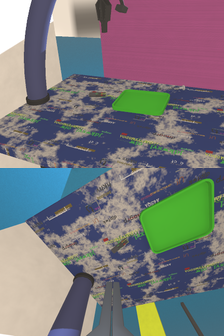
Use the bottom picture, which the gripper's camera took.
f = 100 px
Between the battery @ [120, 245] and the tray @ [180, 217], the end-of-arm tool is nearest to the battery.
